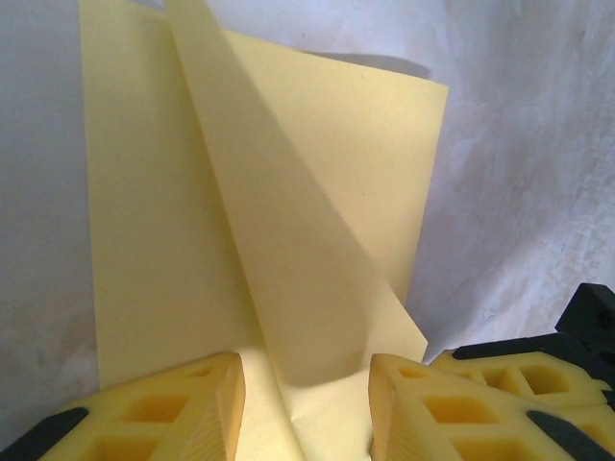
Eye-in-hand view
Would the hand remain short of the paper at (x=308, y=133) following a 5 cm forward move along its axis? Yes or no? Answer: No
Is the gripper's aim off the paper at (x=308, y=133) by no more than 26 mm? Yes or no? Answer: No
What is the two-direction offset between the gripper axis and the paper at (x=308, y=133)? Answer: Right 0.1 cm; up 5.4 cm
